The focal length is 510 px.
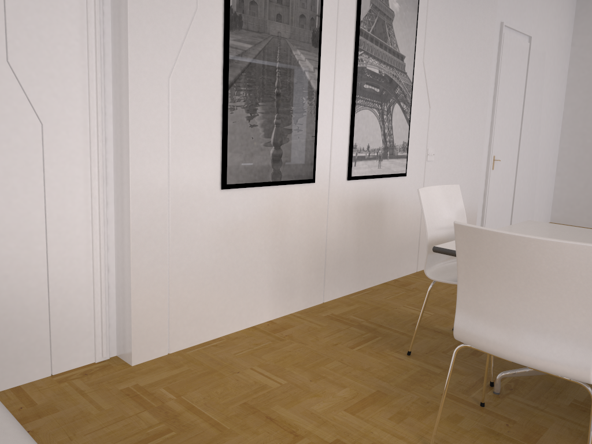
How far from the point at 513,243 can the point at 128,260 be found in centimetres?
178

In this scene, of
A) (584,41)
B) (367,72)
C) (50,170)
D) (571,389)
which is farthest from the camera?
(584,41)

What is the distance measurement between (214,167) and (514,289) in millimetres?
1688

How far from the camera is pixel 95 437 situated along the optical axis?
2018 mm

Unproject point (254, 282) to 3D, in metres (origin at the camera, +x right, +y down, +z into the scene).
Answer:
(-0.26, 0.44, 3.17)

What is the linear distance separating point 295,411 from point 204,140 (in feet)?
4.72

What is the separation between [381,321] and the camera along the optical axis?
337 centimetres

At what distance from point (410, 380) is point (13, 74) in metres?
2.32

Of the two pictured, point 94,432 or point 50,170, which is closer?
point 94,432

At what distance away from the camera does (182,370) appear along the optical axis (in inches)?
102

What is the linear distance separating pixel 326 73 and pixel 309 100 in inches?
10.2

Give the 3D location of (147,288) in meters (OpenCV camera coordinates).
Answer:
(-0.76, 0.40, 2.62)

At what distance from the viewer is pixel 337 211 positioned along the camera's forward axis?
144 inches

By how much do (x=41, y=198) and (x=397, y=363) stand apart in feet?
6.47

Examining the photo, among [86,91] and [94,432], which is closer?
[94,432]

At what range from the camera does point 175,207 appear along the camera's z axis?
2.67 meters

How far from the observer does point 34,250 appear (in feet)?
7.71

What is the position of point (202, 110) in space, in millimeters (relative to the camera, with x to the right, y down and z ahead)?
(-494, -535, 2713)

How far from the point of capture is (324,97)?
11.1 feet

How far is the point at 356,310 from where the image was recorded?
11.7ft

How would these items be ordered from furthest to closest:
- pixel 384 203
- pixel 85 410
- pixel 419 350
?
pixel 384 203, pixel 419 350, pixel 85 410

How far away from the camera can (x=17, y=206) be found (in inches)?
89.4

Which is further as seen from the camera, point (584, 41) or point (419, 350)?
point (584, 41)
